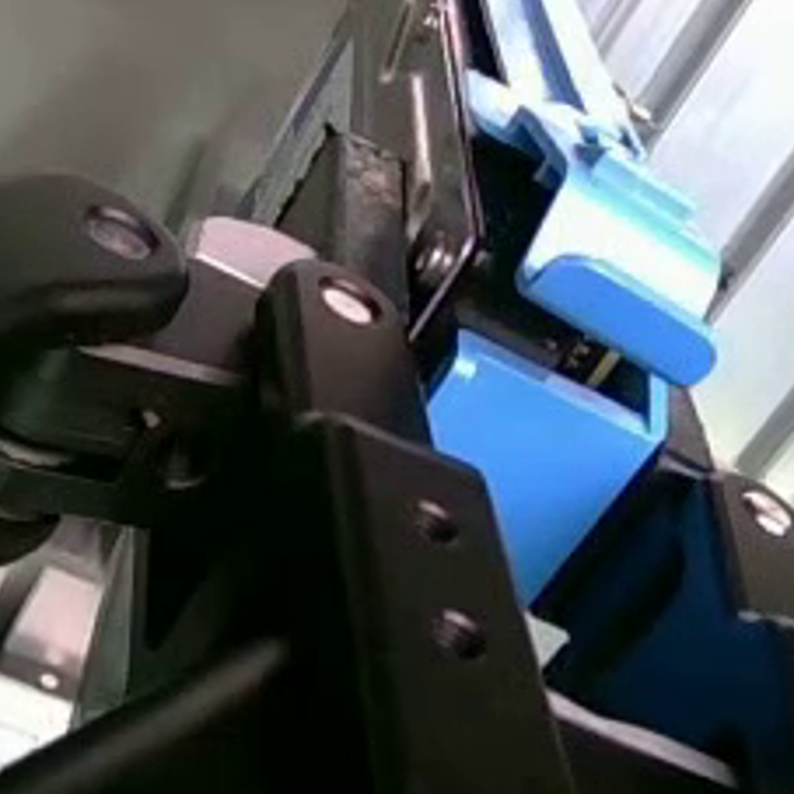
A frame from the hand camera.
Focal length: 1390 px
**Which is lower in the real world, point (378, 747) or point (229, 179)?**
point (229, 179)

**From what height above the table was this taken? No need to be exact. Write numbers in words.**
thirty-one centimetres

